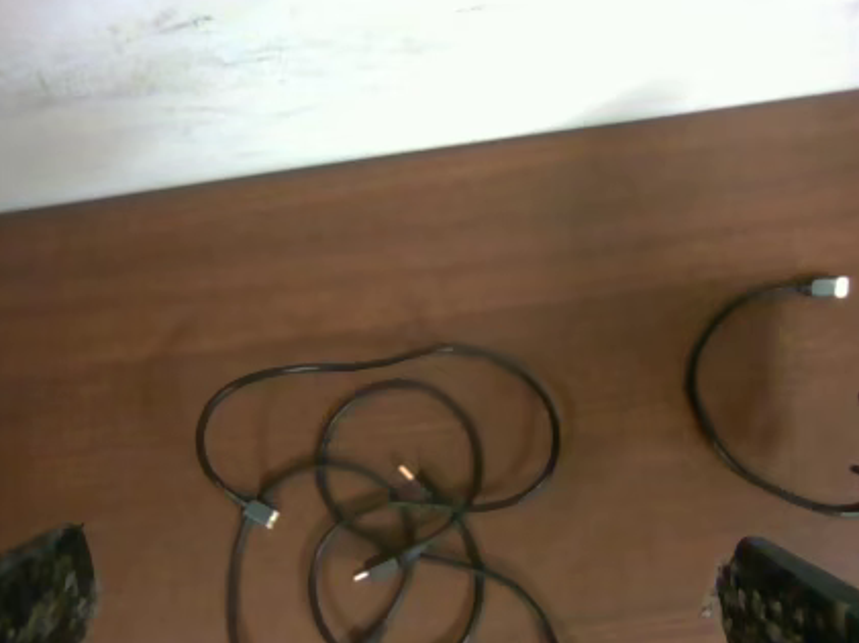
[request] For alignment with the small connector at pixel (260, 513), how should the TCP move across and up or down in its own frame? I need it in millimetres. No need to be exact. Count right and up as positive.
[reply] (-118, -256)
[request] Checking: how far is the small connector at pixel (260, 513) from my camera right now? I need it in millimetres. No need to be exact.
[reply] 480
